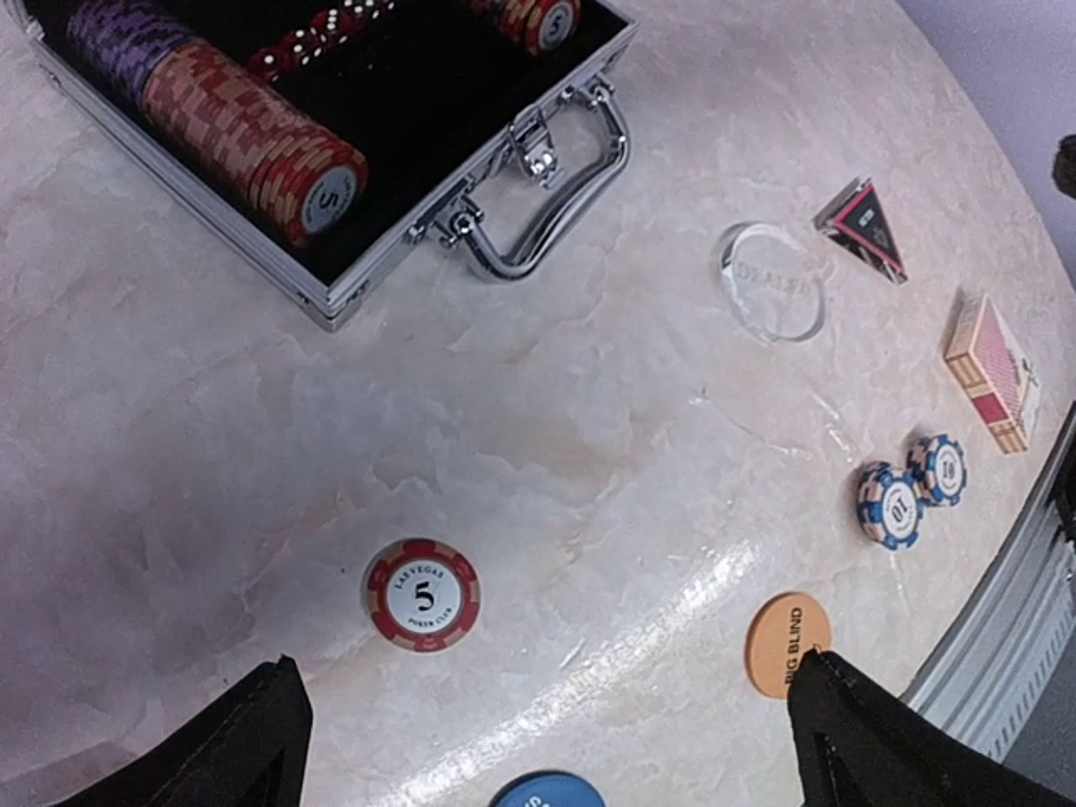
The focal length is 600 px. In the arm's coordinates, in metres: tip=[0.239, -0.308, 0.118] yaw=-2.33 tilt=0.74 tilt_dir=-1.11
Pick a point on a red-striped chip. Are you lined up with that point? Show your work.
Red-striped chip: pixel (424, 597)
Going straight down, the gripper lands at: (451, 621)
Gap right in the image ≈ -0.010 m
Gap up in the image ≈ 0.009 m
Image right, in the arm's axes = (cos(yaw), sin(yaw)) = (cos(-2.33), sin(-2.33)) = (-0.688, -0.725)
Image up, in the arm's axes = (-sin(yaw), cos(yaw)) = (0.725, -0.688)
Move = gap right * image right + gap up * image up = -0.010 * (-0.688, -0.725) + 0.009 * (0.725, -0.688) = (0.013, 0.001) m
New position = tip + move = (0.239, -0.308) + (0.013, 0.001) = (0.252, -0.307) m
Length of the move = sqrt(0.013^2 + 0.001^2) = 0.013 m
Lined up (within 0.02 m)? 0.013 < 0.02, so yes
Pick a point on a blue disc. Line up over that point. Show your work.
Blue disc: pixel (540, 785)
Going straight down, the gripper lands at: (451, 621)
Gap right in the image ≈ 0.032 m
Gap up in the image ≈ -0.067 m
Image right, in the arm's axes = (cos(yaw), sin(yaw)) = (cos(-2.33), sin(-2.33)) = (-0.688, -0.725)
Image up, in the arm's axes = (-sin(yaw), cos(yaw)) = (0.725, -0.688)
Move = gap right * image right + gap up * image up = 0.032 * (-0.688, -0.725) + (-0.067) * (0.725, -0.688) = (-0.071, 0.023) m
New position = tip + move = (0.239, -0.308) + (-0.071, 0.023) = (0.168, -0.285) m
Length of the move = sqrt((-0.071)^2 + 0.023^2) = 0.075 m
Lined up already (within 0.02 m)? 0.075 >= 0.02, so no
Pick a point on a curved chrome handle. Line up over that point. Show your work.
Curved chrome handle: pixel (577, 194)
Going straight down, the gripper lands at: (451, 621)
Gap right in the image ≈ 0.048 m
Gap up in the image ≈ 0.166 m
Image right, in the arm's axes = (cos(yaw), sin(yaw)) = (cos(-2.33), sin(-2.33)) = (-0.688, -0.725)
Image up, in the arm's axes = (-sin(yaw), cos(yaw)) = (0.725, -0.688)
Move = gap right * image right + gap up * image up = 0.048 * (-0.688, -0.725) + 0.166 * (0.725, -0.688) = (0.087, -0.149) m
New position = tip + move = (0.239, -0.308) + (0.087, -0.149) = (0.326, -0.457) m
Length of the move = sqrt(0.087^2 + (-0.149)^2) = 0.173 m
Lined up already (within 0.02 m)? 0.173 >= 0.02, so no
